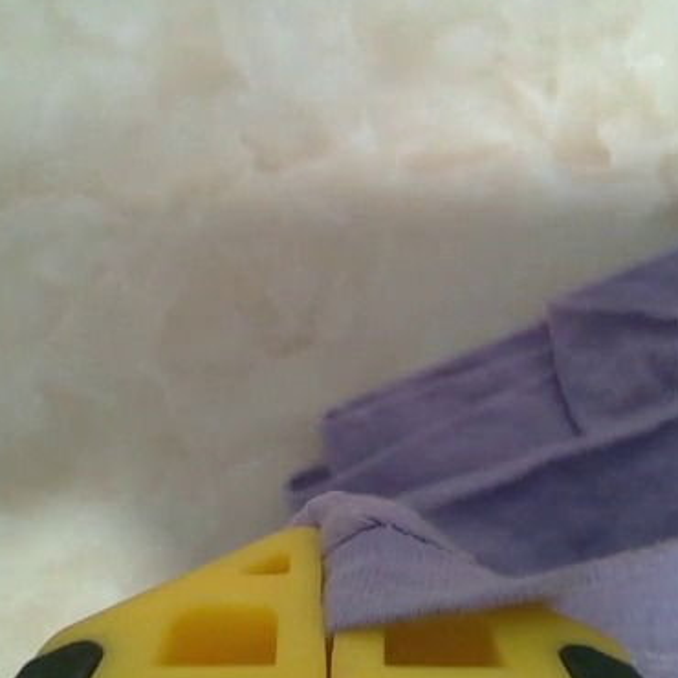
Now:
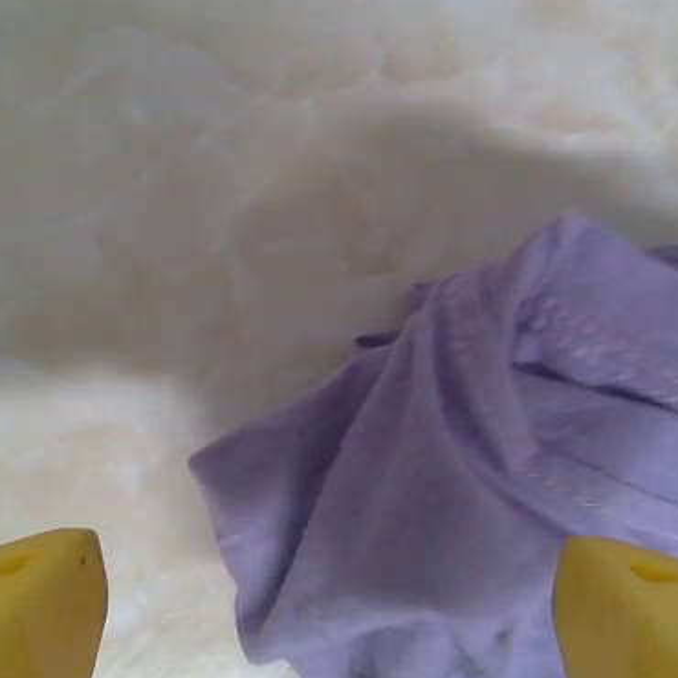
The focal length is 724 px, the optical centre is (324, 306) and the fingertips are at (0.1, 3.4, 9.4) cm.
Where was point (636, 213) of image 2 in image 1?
[542, 226]
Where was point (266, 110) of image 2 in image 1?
[159, 233]
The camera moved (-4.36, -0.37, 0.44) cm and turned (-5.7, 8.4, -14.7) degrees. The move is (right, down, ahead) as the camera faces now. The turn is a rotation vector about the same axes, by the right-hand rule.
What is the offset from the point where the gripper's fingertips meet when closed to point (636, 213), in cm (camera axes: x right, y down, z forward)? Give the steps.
Same point in image 1: (542, 226)
Lens distortion: small
Corrected for the turn = (542, 226) rotated by (5.7, -8.4, 14.7) degrees = (455, 201)
Parallax in x = 455 - 636 = -181 px
Pixels from centre = 455 - 324 = 131 px
Depth = (focal length * move right - pixels from centre * move ahead) / parallax = (724 * (-4.36) - 131 * 0.44) / (-181) = (-3156.64 - 57.64) / (-181) = -3214.28 / (-181) = 17.8 cm
Right of the camera = (x - centre x) * depth / focal length = (636 - 324) * 17.8 / 724 = 7.7 cm
Down from the camera = (y - centre y) * depth / focal length = (213 - 306) * 17.8 / 724 = -2.3 cm
From the fingertips = (right, down, depth) - fingertips = (7.7, -2.3, 17.8) - (0.1, 3.4, 9.4) = (7.6, -5.7, 8.4) cm
If I closed now, would that point be between the fingertips? no
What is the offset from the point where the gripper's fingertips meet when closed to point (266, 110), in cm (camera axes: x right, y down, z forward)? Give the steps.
Same point in image 1: (159, 233)
Lens distortion: small
Corrected for the turn = (159, 233) rotated by (5.7, -8.4, 14.7) degrees = (75, 99)
Parallax in x = 75 - 266 = -191 px
Pixels from centre = 75 - 324 = -249 px
Depth = (focal length * move right - pixels from centre * move ahead) / parallax = (724 * (-4.36) - (-249) * 0.44) / (-191) = (-3156.64 - (-109.56)) / (-191) = -3047.08 / (-191) = 16.0 cm
Right of the camera = (x - centre x) * depth / focal length = (266 - 324) * 16.0 / 724 = -1.3 cm
Down from the camera = (y - centre y) * depth / focal length = (110 - 306) * 16.0 / 724 = -4.3 cm
From the fingertips = (right, down, depth) - fingertips = (-1.3, -4.3, 16.0) - (0.1, 3.4, 9.4) = (-1.4, -7.7, 6.6) cm
If I closed now, would that point be between the fingertips? no
